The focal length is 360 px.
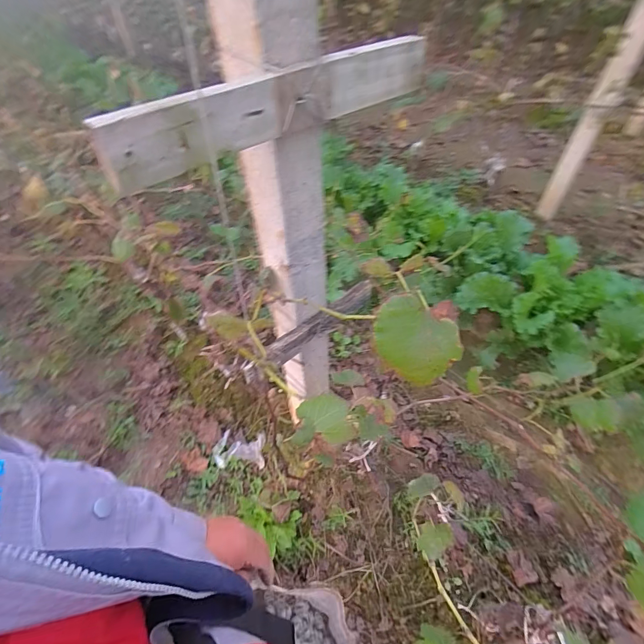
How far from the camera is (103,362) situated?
1750 millimetres

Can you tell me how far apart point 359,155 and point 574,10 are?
1.374 metres

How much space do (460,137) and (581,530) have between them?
2.329 metres

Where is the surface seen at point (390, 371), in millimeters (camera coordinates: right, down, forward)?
(314, 228, 1633)

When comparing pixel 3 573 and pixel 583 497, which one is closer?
pixel 3 573

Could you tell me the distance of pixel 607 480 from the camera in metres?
1.278

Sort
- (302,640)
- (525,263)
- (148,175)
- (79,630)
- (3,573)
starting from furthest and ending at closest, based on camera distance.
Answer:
(525,263), (302,640), (148,175), (79,630), (3,573)

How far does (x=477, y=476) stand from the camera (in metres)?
1.330

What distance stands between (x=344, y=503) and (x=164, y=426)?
0.825 meters

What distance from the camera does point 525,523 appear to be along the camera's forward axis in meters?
1.229

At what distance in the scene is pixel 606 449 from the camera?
132.0cm

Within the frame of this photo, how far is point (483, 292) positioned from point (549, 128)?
1468 mm

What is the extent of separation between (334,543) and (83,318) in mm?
1644

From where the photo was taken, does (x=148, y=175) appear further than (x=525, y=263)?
No

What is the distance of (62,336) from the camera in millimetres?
1797

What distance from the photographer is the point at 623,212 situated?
1.661 metres

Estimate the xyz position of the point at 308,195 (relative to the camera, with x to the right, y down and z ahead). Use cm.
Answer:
(-2.4, -21.9, 61.5)

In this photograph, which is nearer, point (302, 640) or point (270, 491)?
point (302, 640)

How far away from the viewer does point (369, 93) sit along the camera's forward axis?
52.2 centimetres

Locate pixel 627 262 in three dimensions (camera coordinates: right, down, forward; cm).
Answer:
(140.9, -27.6, 164.3)

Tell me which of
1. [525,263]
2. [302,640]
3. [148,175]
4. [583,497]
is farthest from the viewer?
[525,263]

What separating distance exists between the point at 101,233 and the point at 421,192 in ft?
5.859

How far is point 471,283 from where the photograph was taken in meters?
1.463
